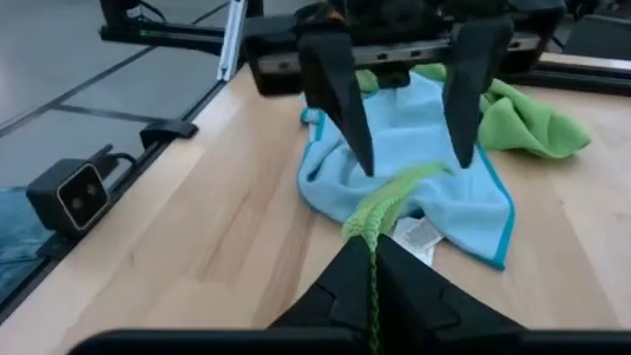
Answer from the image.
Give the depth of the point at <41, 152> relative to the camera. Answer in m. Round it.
approximately 1.88 meters
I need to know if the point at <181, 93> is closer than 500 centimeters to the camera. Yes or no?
yes
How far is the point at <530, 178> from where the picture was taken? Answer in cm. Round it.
approximately 40 centimeters
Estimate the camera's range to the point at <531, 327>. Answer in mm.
approximately 259 millimeters
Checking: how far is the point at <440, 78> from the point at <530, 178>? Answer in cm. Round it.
approximately 18 centimeters
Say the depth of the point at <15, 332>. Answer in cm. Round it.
approximately 25 centimeters
